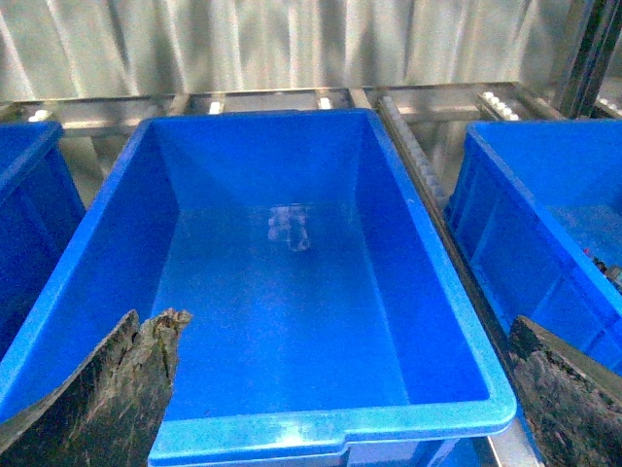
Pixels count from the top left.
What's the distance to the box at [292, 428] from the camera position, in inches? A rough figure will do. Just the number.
9
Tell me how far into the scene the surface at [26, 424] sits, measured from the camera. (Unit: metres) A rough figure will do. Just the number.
0.06
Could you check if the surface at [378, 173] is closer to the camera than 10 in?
nope
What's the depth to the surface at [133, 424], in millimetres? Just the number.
82
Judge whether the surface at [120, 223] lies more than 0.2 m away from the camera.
yep
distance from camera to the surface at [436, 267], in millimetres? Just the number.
364
